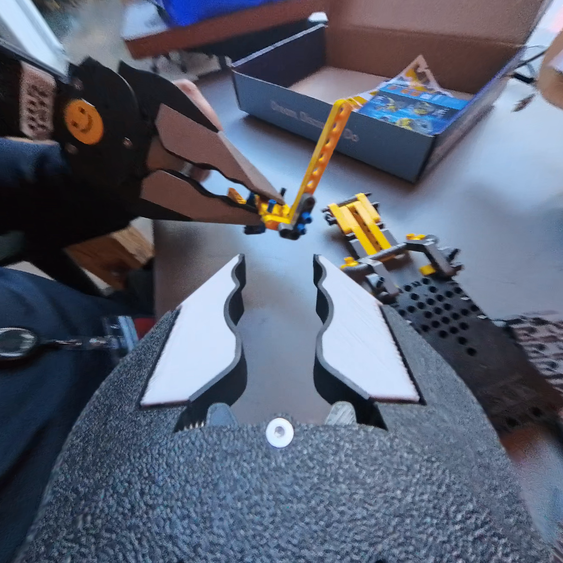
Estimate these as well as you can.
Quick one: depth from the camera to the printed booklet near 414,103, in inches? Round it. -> Estimated at 14 inches.
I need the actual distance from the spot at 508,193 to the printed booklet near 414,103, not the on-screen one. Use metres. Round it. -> Somewhere around 0.19 metres.
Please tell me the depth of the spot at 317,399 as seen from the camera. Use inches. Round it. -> Close to 7 inches.
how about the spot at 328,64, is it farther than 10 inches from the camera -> Yep.
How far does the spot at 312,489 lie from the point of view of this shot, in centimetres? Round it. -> About 4 centimetres.
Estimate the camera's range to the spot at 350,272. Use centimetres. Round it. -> 20 centimetres.
